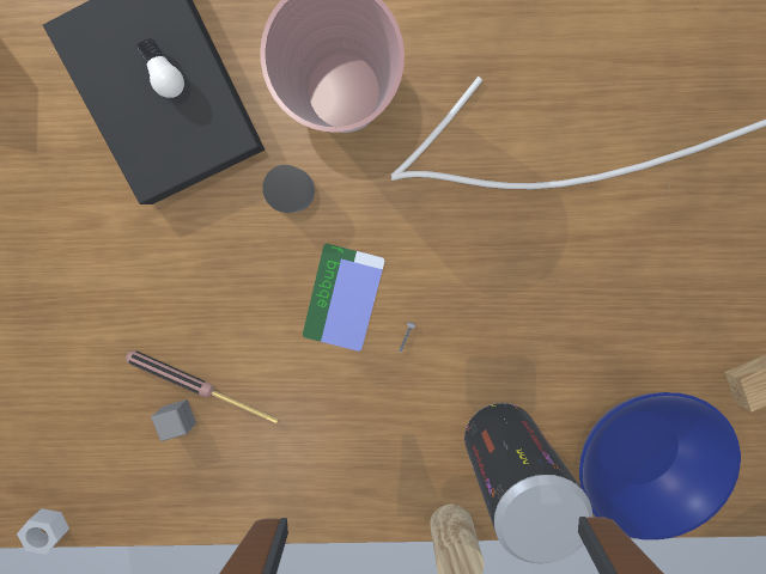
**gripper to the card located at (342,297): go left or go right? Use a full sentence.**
Horizontally, the card located at (342,297) is offset from the gripper to the left.

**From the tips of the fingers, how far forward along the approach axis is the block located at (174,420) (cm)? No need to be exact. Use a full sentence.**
Projected onto the approach axis, the distance from the fingertips to the block located at (174,420) comes to 24 cm.

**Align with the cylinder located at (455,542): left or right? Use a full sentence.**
Relative to the end effector, the cylinder located at (455,542) falls on the right.

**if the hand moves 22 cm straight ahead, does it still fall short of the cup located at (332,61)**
yes

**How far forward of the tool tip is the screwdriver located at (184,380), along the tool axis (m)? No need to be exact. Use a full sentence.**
The fingertips would draw level with the screwdriver located at (184,380) after a forward move of 0.26 m.

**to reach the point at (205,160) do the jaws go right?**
no

